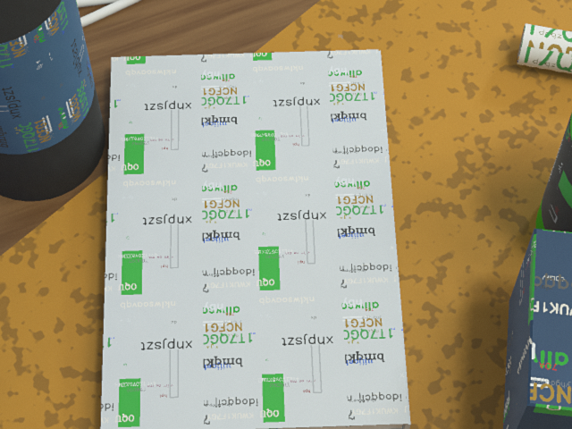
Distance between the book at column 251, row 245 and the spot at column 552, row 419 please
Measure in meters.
0.147 m.
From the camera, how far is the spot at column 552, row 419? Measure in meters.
0.486 m.
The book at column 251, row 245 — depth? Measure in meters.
0.565 m.
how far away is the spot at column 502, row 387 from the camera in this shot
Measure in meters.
0.550 m.
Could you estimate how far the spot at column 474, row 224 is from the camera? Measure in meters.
0.584 m.
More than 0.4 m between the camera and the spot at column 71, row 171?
Yes.
